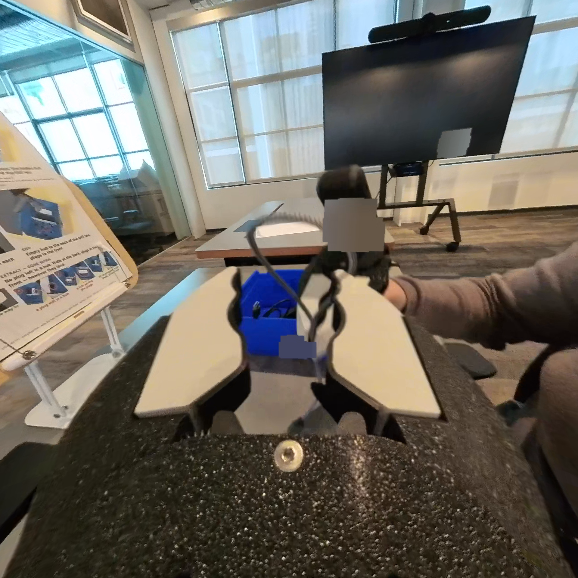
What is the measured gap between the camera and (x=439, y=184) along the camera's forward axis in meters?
3.651

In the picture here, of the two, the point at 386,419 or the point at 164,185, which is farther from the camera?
the point at 164,185

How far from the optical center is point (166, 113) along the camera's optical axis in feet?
11.952

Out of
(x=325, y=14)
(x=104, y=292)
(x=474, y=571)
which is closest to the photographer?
(x=474, y=571)

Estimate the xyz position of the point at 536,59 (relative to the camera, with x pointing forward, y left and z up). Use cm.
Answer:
(295.5, -301.0, 279.7)

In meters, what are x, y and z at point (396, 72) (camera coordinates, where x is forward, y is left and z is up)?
(2.183, -0.972, 1.950)

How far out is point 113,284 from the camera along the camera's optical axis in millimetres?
460

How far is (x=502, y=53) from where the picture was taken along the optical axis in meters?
2.037

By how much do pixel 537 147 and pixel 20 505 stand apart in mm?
5307

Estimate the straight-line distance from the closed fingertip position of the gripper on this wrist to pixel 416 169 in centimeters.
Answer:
291.4

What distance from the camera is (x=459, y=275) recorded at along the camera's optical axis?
2157 millimetres

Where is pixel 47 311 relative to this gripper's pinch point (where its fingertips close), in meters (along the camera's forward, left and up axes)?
(0.205, 0.346, -0.042)

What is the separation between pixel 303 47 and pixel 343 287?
4491mm

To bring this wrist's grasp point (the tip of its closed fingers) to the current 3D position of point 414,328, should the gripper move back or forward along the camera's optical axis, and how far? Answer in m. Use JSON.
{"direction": "back", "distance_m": 0.057}

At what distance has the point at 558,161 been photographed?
10.854 ft

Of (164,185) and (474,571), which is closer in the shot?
(474,571)

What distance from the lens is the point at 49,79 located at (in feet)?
12.093

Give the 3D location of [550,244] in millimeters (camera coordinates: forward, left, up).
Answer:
(2528, -2729, 466)

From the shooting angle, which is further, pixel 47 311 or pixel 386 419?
pixel 47 311

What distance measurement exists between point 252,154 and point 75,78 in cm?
278.2

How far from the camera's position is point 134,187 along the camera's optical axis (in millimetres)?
3701

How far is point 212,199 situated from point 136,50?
2020mm

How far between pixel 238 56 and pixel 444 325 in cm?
460.7

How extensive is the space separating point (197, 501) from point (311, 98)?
4434 mm

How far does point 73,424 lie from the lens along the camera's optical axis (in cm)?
5.7

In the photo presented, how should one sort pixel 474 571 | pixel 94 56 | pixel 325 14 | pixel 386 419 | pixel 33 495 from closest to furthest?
pixel 474 571 → pixel 386 419 → pixel 33 495 → pixel 325 14 → pixel 94 56

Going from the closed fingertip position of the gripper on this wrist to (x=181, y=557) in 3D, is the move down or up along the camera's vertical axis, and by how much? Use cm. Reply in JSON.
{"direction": "down", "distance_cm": 5.1}
